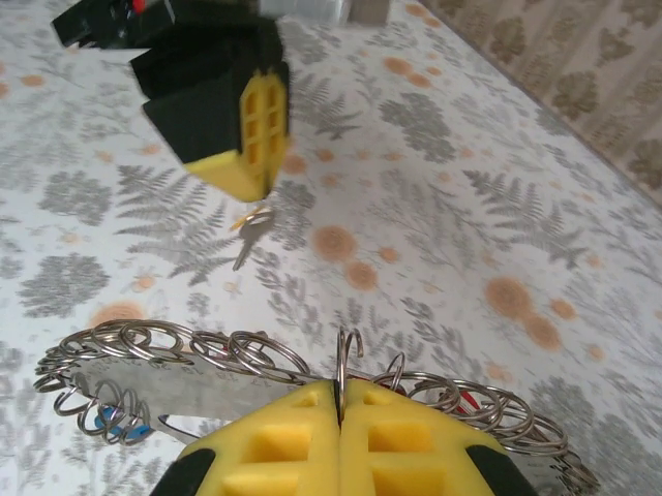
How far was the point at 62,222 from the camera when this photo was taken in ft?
1.147

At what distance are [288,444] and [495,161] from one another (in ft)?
1.593

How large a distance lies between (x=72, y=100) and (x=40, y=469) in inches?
14.31

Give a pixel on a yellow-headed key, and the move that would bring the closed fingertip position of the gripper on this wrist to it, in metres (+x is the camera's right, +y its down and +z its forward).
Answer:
[248, 235], offset (-0.079, -0.047, 0.277)

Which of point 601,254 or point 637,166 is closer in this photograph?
point 601,254

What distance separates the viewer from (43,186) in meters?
0.367

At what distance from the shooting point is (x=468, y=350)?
0.345 meters

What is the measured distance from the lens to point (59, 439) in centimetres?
26.2

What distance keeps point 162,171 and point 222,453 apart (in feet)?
1.265

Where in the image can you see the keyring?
(266,352)

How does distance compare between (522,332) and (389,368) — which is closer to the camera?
(389,368)

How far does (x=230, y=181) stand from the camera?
0.201 meters

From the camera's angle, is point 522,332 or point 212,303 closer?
point 212,303

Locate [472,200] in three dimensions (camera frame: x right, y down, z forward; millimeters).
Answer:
(152, -52, 445)

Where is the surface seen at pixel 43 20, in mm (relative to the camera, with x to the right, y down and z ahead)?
(-364, -286, 501)

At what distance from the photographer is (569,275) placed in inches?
16.09

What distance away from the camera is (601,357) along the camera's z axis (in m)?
0.362

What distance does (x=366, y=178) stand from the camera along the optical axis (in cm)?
43.8

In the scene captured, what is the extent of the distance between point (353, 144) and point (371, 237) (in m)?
0.130
